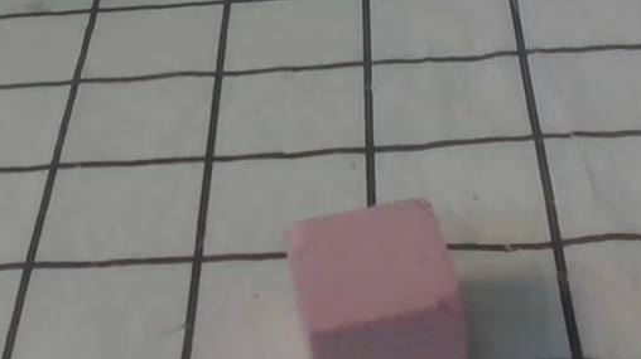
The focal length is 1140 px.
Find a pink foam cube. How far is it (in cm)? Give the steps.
Pixel: (376, 307)
Endpoints: (302, 326), (461, 292)
Apparent size = √((461 - 302)² + (326 - 292)²) = 163 px
Real size ≈ 3.5 cm
Distance from the camera = focal length × real size / apparent size = 1140 × 3.5 / 163 = 24.5 cm
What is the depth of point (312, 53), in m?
0.37
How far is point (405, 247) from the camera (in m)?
0.26
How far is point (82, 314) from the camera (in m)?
0.31
